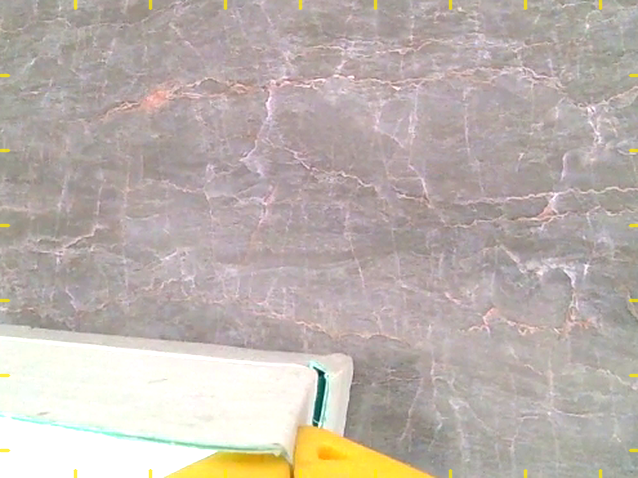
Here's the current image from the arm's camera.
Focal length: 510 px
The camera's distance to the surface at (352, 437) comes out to 204 mm.
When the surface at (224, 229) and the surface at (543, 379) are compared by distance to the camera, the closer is the surface at (543, 379).
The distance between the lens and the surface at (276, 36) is 260 mm.
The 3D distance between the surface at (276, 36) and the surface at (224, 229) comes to 104 mm.
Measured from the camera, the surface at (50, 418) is 83 mm away.
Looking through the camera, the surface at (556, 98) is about 232 mm away.
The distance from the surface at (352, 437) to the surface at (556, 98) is 173 mm.
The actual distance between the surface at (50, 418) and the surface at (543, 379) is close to 182 mm.
